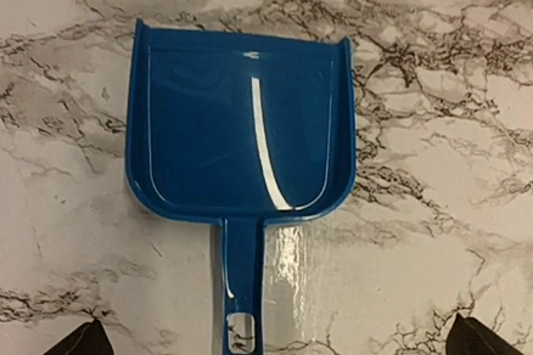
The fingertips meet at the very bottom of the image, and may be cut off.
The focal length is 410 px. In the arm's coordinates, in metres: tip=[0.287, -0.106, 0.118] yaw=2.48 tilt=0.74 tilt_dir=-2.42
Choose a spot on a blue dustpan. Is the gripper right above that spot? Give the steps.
Blue dustpan: at (241, 119)
Spot straight below the gripper: (245, 306)
Offset right in the image ≈ -0.002 m
Offset up in the image ≈ 0.096 m
Image right, in the arm's axes = (cos(yaw), sin(yaw)) = (cos(2.48), sin(2.48)) = (-0.789, 0.614)
Image up, in the arm's axes = (-sin(yaw), cos(yaw)) = (-0.614, -0.789)
Move = offset right × image right + offset up × image up = -0.002 × (-0.789, 0.614) + 0.096 × (-0.614, -0.789) = (-0.057, -0.077) m
Target = tip + move = (0.287, -0.106) + (-0.057, -0.077) = (0.230, -0.183) m
Length of the move = √((-0.057)² + (-0.077)²) = 0.096 m
Lined up (within 0.02 m)? 0.096 ≥ 0.02, so no
